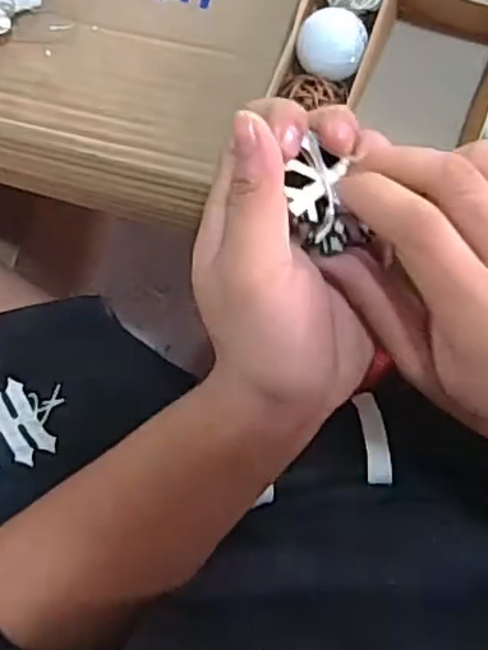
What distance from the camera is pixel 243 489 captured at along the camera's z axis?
0.344m

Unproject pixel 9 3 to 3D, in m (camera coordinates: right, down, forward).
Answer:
(-0.140, -0.192, 0.409)

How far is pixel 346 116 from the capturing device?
0.306 metres

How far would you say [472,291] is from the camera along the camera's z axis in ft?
0.819

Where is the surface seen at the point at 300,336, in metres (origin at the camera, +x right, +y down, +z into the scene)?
(0.021, 0.003, 0.272)

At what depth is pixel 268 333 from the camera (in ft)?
0.889

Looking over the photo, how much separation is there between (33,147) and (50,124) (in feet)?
0.060

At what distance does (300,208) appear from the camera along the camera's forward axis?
27.8cm

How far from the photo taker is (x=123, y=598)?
1.159 ft

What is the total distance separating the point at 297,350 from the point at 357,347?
0.149 ft

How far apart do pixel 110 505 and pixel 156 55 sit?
251 millimetres

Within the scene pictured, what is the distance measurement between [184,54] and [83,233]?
42.5cm

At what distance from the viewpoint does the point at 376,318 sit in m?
0.298

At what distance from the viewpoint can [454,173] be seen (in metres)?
0.254

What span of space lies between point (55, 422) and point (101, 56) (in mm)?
248

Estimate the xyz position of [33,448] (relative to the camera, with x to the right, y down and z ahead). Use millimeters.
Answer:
(-140, 80, 498)

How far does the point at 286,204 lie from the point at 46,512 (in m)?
0.205

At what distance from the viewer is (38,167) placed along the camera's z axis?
17.44 inches
